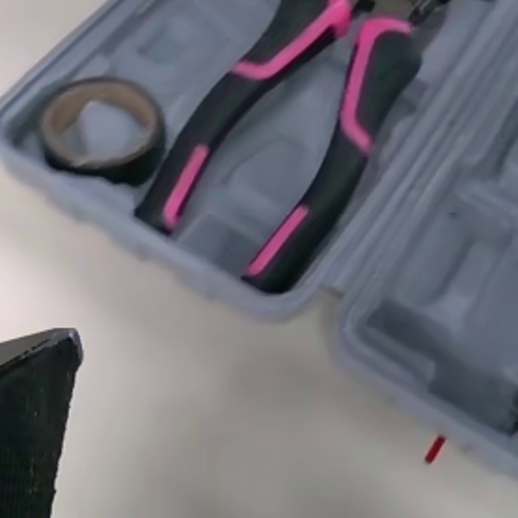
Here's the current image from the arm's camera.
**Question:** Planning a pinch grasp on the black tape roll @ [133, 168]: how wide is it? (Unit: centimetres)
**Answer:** 4.2 centimeters

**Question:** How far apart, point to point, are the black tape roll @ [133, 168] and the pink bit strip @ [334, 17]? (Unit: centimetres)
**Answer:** 8.2 centimeters

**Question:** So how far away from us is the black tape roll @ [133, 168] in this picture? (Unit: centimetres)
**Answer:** 23.9 centimeters

